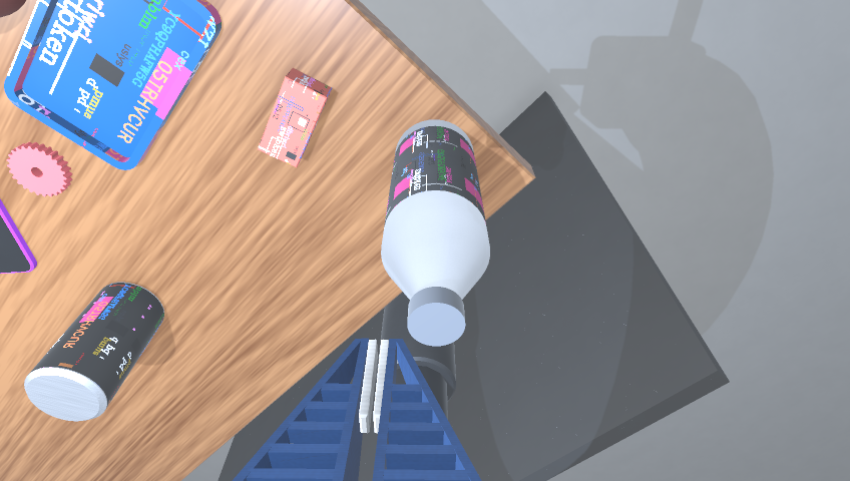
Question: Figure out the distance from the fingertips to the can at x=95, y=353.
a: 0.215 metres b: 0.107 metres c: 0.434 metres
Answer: c: 0.434 metres

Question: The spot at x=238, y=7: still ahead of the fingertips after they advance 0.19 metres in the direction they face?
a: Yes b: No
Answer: a: Yes

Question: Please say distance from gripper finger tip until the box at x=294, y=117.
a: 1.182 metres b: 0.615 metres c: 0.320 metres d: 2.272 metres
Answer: c: 0.320 metres

